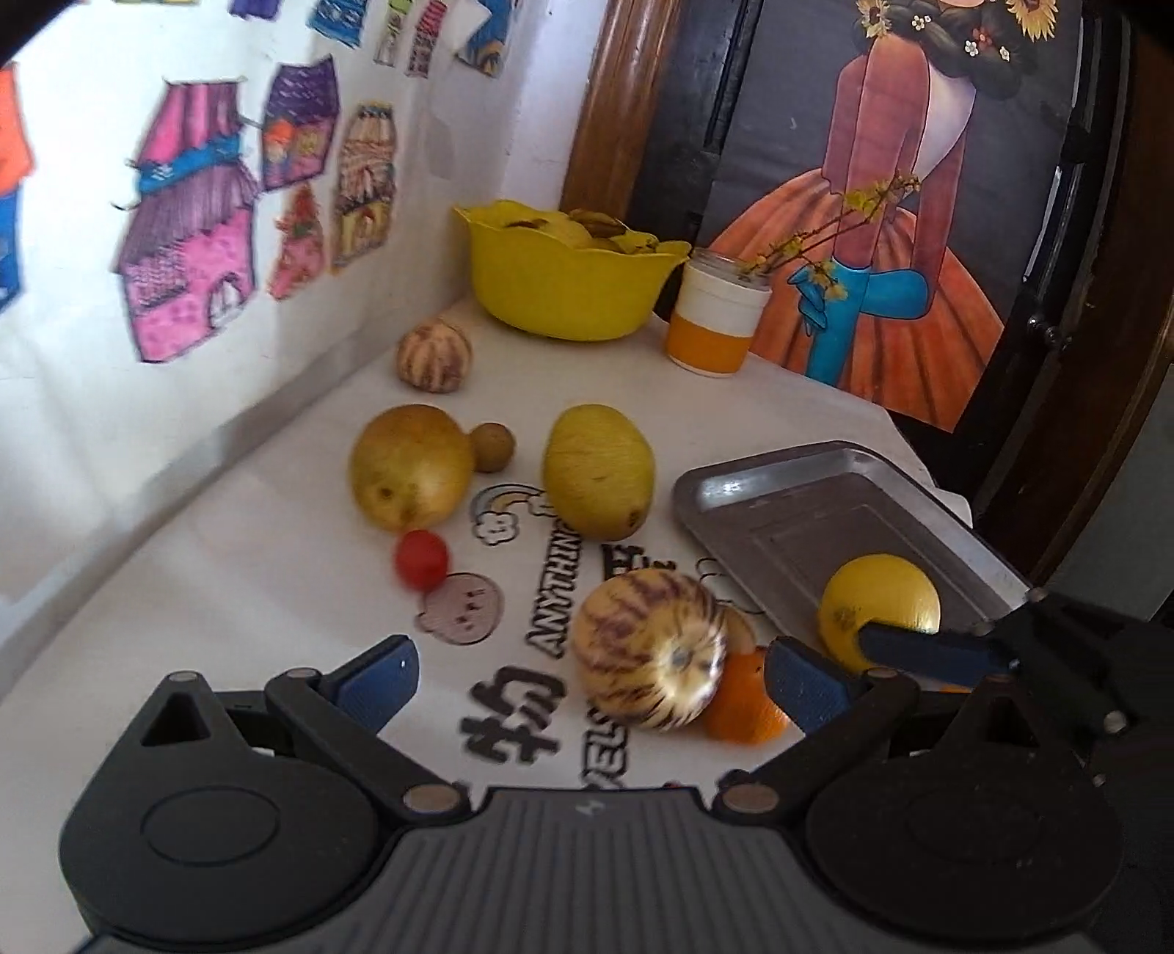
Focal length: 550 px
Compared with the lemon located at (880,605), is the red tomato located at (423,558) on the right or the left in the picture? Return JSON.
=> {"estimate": "left"}
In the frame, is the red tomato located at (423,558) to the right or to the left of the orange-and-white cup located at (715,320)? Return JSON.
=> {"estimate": "left"}
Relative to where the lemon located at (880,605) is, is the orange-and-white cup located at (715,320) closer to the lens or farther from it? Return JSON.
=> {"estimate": "farther"}
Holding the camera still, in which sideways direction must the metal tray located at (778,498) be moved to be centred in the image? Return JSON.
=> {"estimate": "left"}
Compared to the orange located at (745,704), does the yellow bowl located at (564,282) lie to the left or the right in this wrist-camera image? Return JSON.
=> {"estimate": "left"}
